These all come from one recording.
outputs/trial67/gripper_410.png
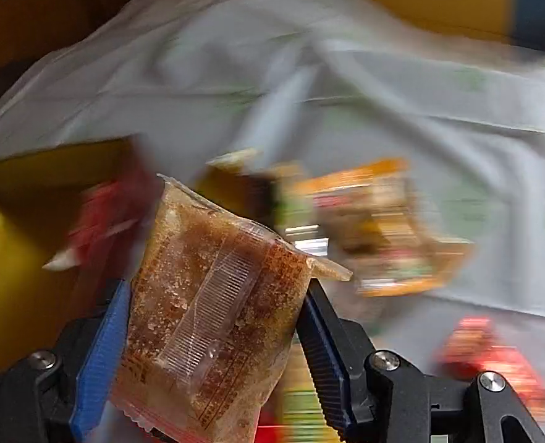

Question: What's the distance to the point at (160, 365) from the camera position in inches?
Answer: Around 4.1 inches.

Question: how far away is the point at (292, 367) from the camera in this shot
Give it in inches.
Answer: It's 7.7 inches away.

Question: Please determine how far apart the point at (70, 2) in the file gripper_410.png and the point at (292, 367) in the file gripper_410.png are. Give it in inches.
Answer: About 49.2 inches.

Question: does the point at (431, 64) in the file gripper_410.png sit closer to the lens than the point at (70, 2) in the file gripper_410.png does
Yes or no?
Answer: Yes.

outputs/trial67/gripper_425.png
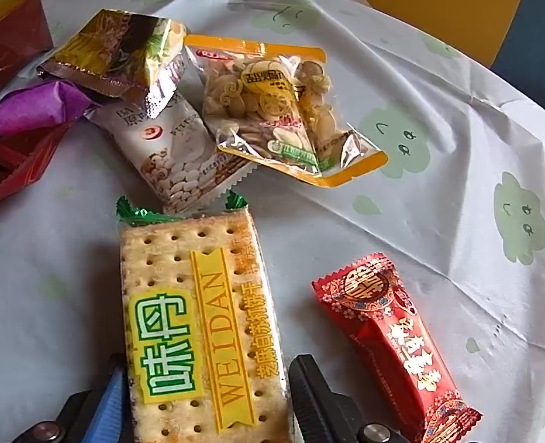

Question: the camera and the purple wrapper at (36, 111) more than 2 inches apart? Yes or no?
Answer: Yes.

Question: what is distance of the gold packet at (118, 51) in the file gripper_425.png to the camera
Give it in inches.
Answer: About 6.4 inches.

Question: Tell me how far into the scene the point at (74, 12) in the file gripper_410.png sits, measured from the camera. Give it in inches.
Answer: About 37.9 inches.

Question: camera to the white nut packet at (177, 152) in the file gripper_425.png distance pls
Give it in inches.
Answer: Estimated at 5.7 inches.

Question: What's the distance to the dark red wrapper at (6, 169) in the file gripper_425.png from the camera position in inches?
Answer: 4.5 inches, roughly.

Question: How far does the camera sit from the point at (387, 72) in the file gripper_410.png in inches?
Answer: Looks like 14.1 inches.

